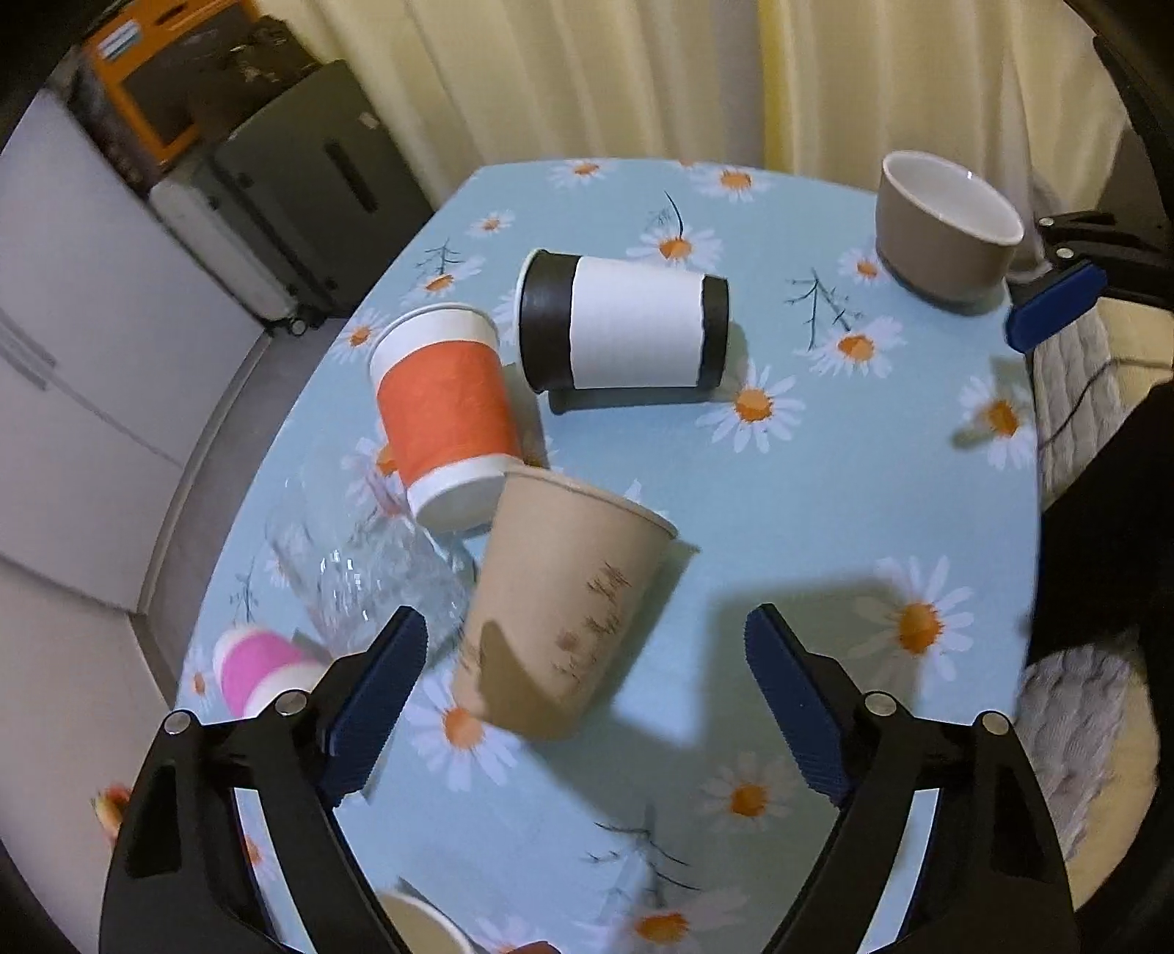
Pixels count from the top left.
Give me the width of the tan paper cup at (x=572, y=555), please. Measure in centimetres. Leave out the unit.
5.3
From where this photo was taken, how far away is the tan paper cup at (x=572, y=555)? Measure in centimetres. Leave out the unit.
14.1
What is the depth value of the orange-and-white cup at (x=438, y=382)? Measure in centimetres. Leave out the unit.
18.6
